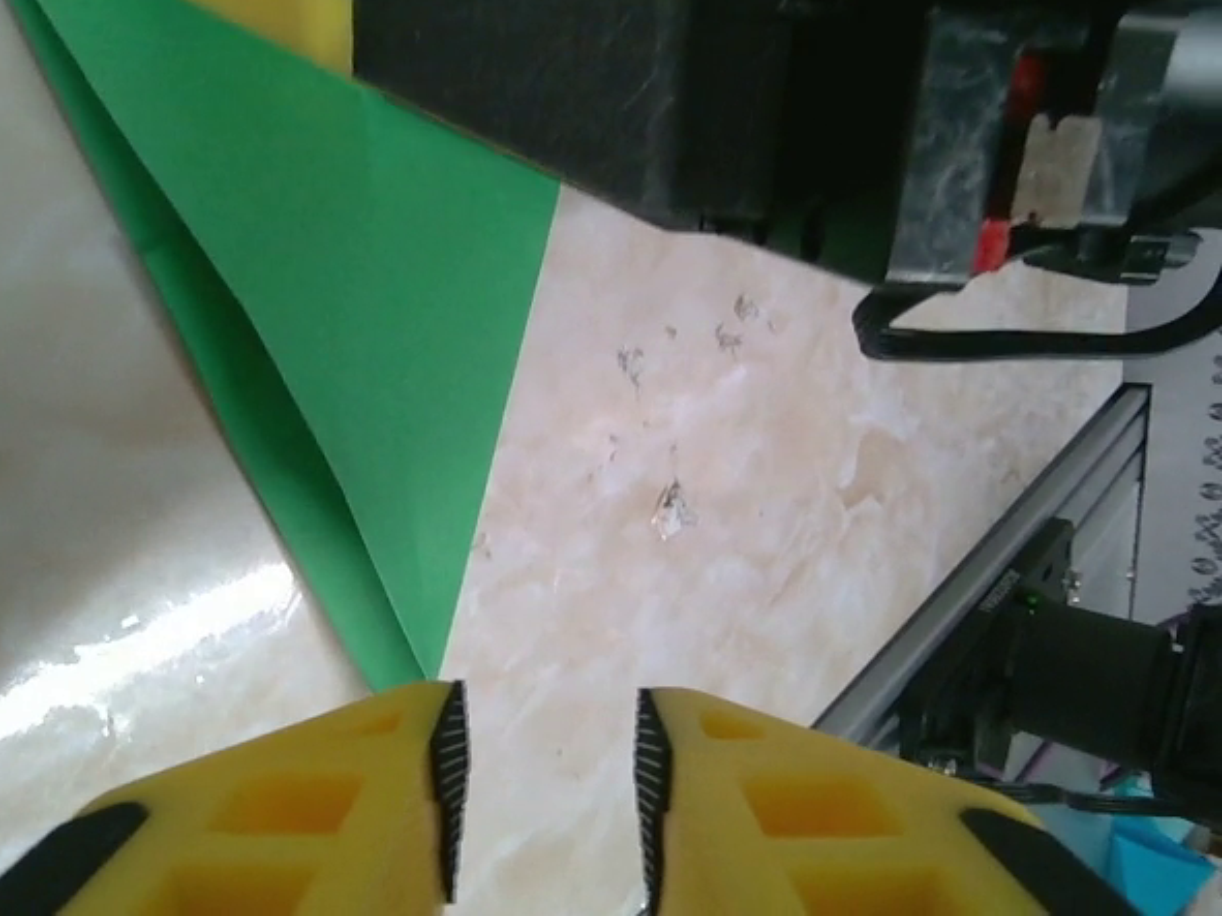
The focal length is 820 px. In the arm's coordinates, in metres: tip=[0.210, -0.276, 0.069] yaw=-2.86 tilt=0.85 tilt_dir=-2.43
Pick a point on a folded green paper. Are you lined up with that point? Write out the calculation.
Folded green paper: pixel (377, 338)
Spot straight below the gripper: (303, 599)
Gap right in the picture ≈ 0.015 m
Gap up in the picture ≈ 0.042 m
Picture right, in the arm's axes = (cos(yaw), sin(yaw)) = (cos(-2.86), sin(-2.86)) = (-0.961, -0.278)
Picture up, in the arm's axes = (-sin(yaw), cos(yaw)) = (0.278, -0.961)
Move = gap right × picture right + gap up × picture up = 0.015 × (-0.961, -0.278) + 0.042 × (0.278, -0.961) = (-0.003, -0.045) m
New position = tip + move = (0.210, -0.276) + (-0.003, -0.045) = (0.207, -0.321) m
Length of the move = √((-0.003)² + (-0.045)²) = 0.045 m
Lined up (within 0.02 m)? 0.045 ≥ 0.02, so no
